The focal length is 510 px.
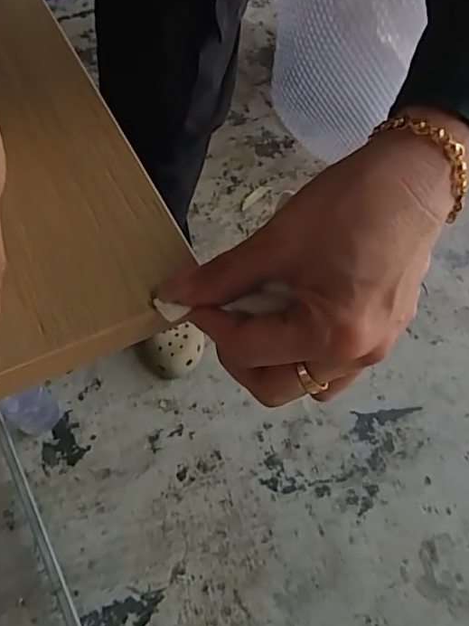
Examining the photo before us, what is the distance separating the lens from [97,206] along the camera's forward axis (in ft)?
0.824

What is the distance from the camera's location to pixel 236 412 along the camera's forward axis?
854mm

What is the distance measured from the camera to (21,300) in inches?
8.69

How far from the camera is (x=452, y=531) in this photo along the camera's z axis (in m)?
0.775

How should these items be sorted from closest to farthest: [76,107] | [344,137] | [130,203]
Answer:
[130,203], [76,107], [344,137]

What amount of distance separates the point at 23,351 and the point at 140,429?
653 millimetres

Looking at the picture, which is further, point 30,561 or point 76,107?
point 30,561

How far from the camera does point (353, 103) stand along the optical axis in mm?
902

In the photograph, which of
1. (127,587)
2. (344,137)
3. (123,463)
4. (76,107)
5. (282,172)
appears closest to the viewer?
(76,107)

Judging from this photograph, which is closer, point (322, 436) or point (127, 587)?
point (127, 587)

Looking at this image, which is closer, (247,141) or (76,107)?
(76,107)

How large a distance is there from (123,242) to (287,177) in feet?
3.085

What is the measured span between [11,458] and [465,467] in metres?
0.700

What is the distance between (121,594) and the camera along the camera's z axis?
71.5 centimetres

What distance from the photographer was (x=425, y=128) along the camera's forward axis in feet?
0.564

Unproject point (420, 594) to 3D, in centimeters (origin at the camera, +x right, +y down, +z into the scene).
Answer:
(26.4, 39.7, 73.3)

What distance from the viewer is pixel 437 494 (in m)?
0.800

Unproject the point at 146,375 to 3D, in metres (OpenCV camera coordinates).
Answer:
(-0.150, 0.107, 0.877)

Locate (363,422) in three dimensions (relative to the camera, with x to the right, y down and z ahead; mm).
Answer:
(216, 182, 856)

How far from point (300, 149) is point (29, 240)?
998 mm

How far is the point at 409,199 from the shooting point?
0.568 feet

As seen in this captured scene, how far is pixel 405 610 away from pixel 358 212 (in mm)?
735

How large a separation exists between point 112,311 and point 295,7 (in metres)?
0.838
